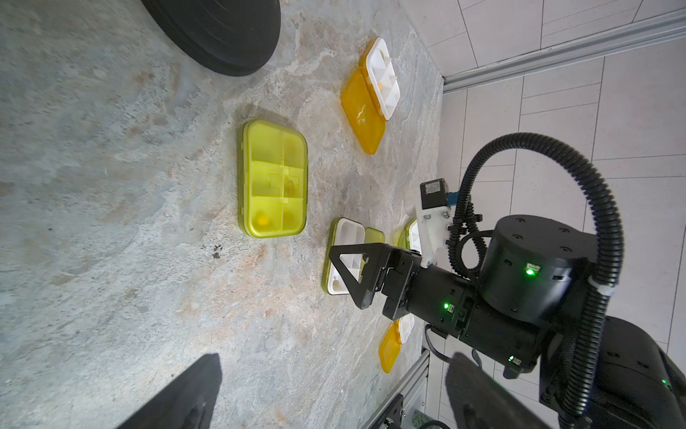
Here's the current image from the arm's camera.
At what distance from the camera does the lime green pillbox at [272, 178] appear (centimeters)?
20.9
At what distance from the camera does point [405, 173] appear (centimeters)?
47.0
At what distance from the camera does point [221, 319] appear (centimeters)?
20.5
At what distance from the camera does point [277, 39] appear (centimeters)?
20.7
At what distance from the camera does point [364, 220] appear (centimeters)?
36.7
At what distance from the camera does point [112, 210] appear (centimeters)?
14.5
